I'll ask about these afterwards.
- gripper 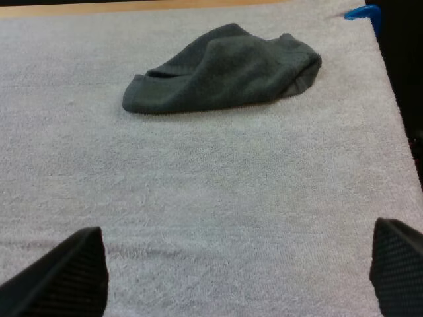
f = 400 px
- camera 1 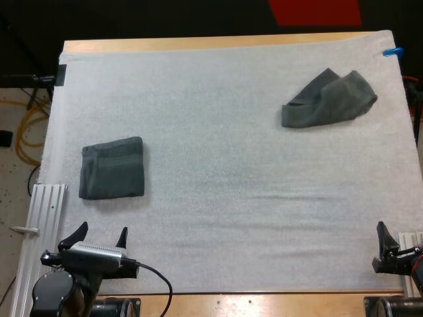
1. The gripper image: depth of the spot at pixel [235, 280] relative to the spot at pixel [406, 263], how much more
0.272 metres.
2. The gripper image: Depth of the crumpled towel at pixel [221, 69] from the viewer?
The camera is 0.504 metres from the crumpled towel at pixel [221, 69].
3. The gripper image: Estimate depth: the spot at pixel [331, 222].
0.389 metres or so.
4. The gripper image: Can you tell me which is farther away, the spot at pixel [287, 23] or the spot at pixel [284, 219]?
I'd go with the spot at pixel [287, 23].
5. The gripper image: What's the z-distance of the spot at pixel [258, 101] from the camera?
Roughly 0.512 metres.
